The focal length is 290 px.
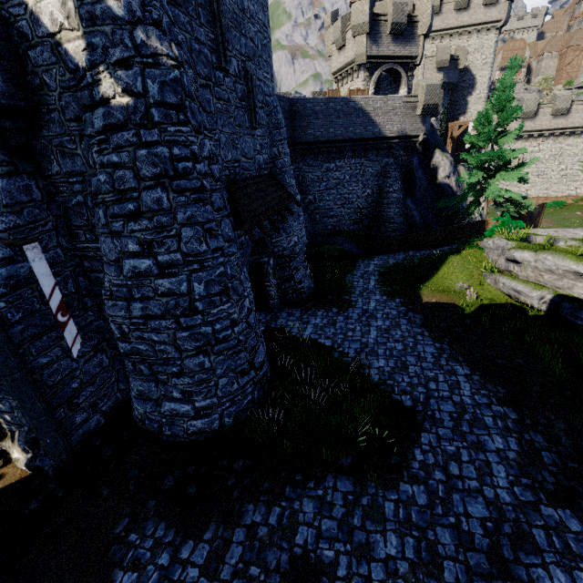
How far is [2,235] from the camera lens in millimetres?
6336

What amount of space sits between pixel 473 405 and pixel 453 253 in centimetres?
1162

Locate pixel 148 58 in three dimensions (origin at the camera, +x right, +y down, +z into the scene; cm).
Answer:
(-277, -453, 567)

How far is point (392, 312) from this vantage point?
1371cm

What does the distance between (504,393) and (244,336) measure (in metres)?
8.12

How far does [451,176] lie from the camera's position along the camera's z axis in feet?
77.6

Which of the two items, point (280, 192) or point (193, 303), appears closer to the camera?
point (193, 303)

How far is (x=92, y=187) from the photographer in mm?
6801

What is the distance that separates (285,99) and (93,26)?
583 inches

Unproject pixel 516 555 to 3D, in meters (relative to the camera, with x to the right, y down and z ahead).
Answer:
(4.22, 4.94, 5.46)

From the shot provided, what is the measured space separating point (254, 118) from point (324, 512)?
1260 cm

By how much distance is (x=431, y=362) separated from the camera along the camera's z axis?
34.1 ft

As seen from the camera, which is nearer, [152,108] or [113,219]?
[152,108]

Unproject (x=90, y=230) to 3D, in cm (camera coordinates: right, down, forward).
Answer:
(-520, -157, 755)

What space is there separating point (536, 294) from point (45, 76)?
1720cm

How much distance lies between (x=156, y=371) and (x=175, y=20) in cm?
849

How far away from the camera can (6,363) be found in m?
6.35

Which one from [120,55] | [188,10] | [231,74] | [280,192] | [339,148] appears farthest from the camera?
[339,148]

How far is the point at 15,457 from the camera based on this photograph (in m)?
8.34

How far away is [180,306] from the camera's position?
7023 millimetres

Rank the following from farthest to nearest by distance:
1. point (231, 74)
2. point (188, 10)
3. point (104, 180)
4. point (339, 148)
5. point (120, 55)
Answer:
point (339, 148) > point (231, 74) > point (188, 10) > point (104, 180) > point (120, 55)

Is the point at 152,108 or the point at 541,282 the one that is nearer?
the point at 152,108

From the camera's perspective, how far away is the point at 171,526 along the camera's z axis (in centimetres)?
632
